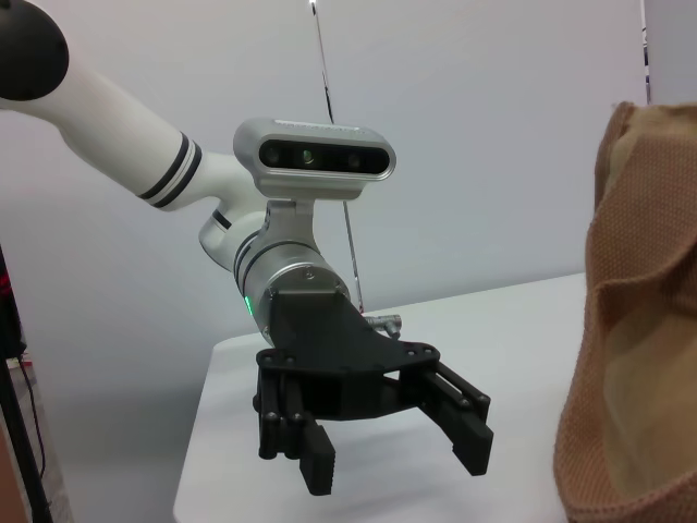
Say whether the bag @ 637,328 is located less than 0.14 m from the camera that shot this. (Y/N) N
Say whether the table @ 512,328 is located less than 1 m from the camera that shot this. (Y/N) Y
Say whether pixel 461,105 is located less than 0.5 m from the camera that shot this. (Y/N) N
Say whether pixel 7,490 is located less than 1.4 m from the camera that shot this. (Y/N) Y
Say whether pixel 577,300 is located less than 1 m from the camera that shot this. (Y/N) Y
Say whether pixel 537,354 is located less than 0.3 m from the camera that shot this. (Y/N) N
